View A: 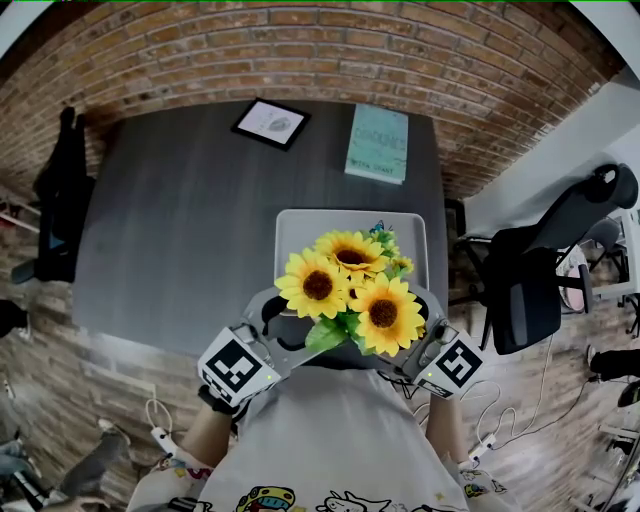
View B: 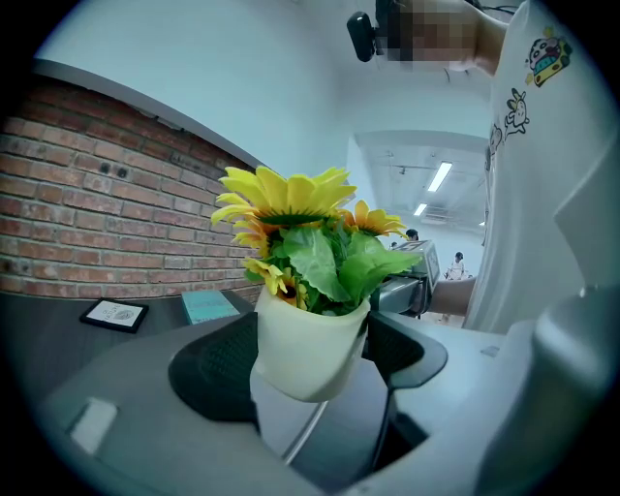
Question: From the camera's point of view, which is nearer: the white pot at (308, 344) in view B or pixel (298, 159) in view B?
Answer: The white pot at (308, 344) in view B

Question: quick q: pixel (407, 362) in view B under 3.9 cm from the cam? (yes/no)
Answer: No

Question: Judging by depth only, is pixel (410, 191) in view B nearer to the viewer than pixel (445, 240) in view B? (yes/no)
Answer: Yes

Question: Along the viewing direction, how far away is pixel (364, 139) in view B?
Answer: Roughly 111.2 cm

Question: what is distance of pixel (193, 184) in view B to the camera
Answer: Roughly 47.7 cm

